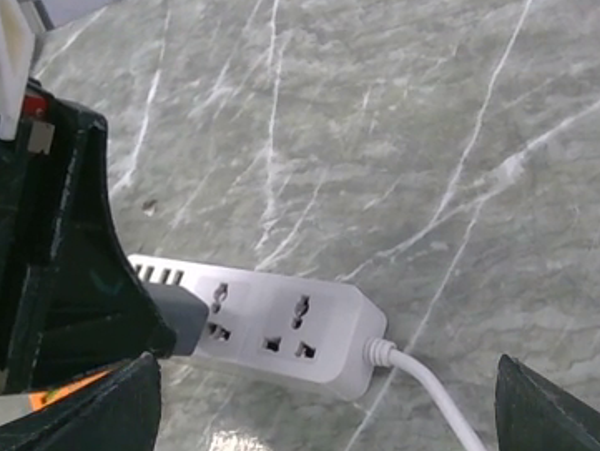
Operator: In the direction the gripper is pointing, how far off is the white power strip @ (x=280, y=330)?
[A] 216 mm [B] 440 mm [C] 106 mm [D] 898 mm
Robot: [C] 106 mm
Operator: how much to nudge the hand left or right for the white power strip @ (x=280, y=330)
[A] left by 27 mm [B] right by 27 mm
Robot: [A] left by 27 mm
